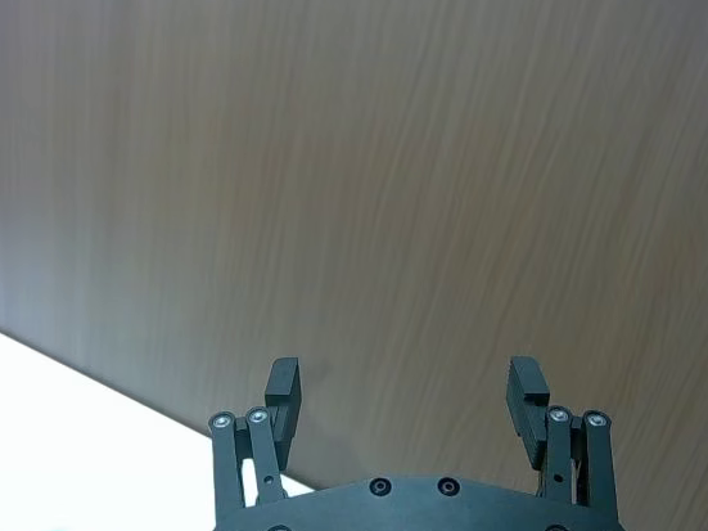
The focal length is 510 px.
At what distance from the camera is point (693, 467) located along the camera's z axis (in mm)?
351

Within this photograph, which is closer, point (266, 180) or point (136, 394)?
point (266, 180)

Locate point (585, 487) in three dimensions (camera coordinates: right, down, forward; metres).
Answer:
(0.060, 0.057, 0.127)

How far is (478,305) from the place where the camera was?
14.94 inches

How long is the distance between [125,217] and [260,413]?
402 mm

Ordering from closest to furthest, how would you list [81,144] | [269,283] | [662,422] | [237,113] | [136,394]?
[662,422]
[237,113]
[269,283]
[81,144]
[136,394]

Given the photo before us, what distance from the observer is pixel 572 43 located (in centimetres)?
30.9

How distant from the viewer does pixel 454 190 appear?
364 millimetres

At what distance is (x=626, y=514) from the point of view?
1.244 feet

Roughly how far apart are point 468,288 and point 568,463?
10.11 inches

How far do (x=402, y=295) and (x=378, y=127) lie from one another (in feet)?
0.43

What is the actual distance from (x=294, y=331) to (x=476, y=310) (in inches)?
6.35

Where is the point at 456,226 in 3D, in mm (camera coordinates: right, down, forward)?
(76, -28, 370)

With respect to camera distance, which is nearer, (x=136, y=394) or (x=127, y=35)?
(x=127, y=35)

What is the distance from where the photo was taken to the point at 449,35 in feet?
1.10

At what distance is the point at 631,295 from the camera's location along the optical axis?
0.34 m

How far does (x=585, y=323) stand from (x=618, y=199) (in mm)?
90

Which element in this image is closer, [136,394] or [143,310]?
[143,310]

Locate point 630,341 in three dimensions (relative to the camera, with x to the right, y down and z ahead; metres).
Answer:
(0.193, 0.053, 0.345)

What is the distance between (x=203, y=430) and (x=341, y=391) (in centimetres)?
17.0

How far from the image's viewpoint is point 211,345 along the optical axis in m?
0.49

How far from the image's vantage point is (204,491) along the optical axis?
453 mm

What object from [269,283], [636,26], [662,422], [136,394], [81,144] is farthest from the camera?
[136,394]
